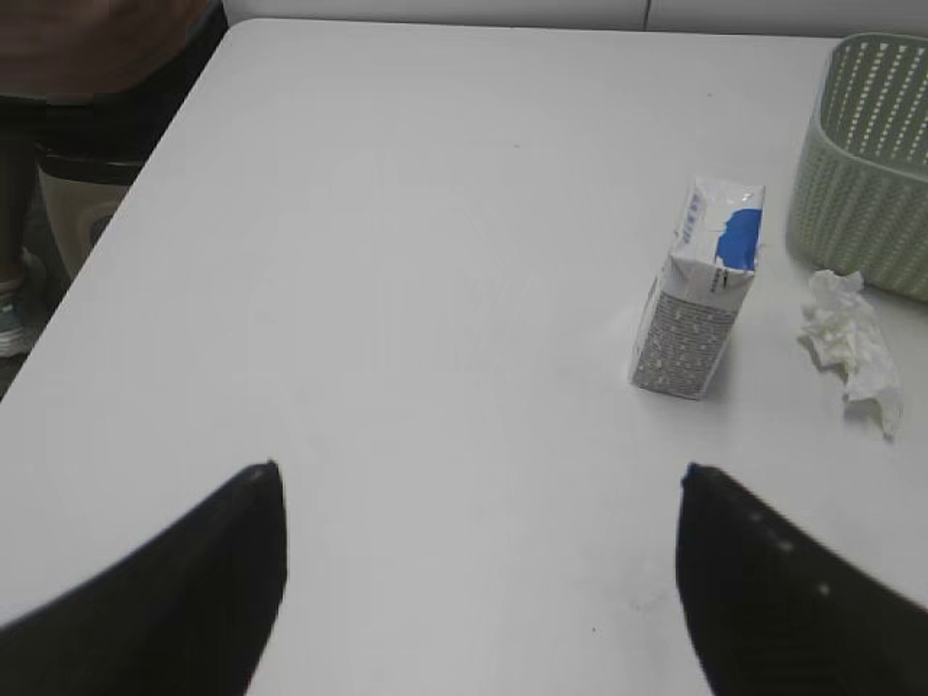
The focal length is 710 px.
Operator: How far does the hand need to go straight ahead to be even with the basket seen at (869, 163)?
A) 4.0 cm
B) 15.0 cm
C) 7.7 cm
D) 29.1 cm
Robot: D
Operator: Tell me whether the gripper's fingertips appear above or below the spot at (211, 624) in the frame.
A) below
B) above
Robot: B
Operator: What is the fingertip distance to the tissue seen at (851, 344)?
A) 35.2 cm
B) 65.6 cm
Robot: A
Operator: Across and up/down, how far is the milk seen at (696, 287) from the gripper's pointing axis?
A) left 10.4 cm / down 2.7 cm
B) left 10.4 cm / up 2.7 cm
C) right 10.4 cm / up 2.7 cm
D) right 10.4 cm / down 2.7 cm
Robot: D
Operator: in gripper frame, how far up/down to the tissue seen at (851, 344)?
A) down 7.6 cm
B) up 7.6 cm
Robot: A
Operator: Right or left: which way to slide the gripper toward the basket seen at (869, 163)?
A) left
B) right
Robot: B
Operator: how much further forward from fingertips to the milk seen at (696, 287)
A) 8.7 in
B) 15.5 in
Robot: A
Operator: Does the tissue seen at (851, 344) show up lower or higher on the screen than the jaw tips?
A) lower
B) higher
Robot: B
